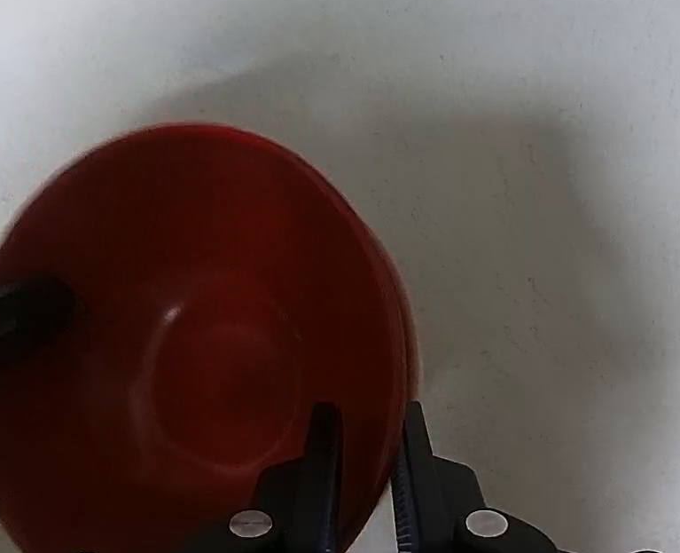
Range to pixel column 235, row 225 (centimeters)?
14.1
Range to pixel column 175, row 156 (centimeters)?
13.0
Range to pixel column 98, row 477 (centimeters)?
13.6
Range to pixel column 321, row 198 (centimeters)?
11.3
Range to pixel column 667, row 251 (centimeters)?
19.5
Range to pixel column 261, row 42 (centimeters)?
27.1
